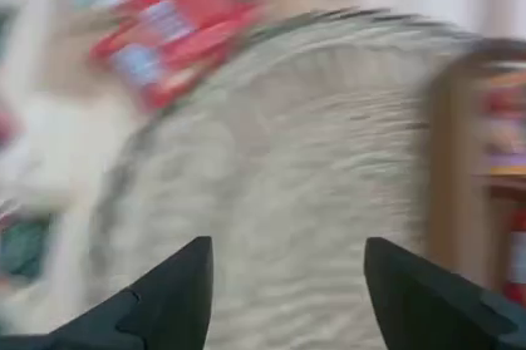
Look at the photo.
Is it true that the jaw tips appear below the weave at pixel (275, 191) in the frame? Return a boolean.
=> True
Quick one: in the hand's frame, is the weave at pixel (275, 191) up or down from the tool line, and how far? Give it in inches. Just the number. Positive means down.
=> 1.8
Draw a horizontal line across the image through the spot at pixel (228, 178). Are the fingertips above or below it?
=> Below
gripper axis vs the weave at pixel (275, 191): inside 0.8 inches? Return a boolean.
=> False
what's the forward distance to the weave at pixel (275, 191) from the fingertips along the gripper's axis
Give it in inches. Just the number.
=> 6.2
